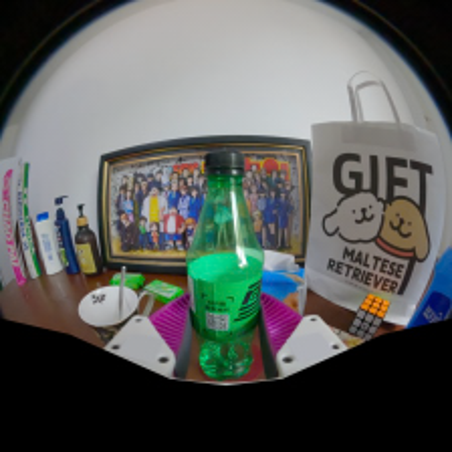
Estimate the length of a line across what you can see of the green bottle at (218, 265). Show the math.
True span ≈ 4.4 cm
Endpoints: (188, 265), (261, 265)
Span in the image = 261 - 188 = 73 px
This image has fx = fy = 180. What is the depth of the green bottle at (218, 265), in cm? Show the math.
Distance from the camera = focal length · true span / span in the image = 180 · 4.4 / 73 = 10.8 cm
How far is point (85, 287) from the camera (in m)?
0.330
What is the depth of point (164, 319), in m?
0.100
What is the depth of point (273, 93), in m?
0.436
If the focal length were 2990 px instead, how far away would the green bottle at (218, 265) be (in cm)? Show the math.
Distance from the camera = focal length · true span / span in the image = 2990 · 4.4 / 73 = 180.2 cm
